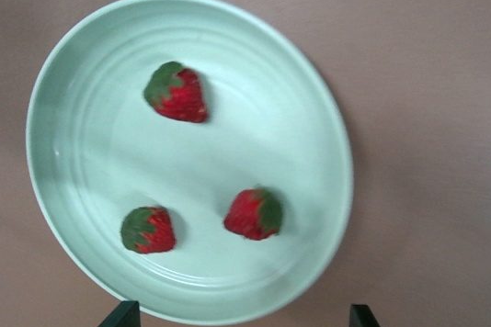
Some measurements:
<question>More than 0.4 m wide: is that true of the pale green plate at (325, 120)? Reply YES or NO.</question>
<answer>NO.</answer>
<question>distance camera the pale green plate at (325, 120)
I need it in meters. Tell me briefly.</question>
<answer>The distance from the camera to the pale green plate at (325, 120) is 0.188 m.</answer>
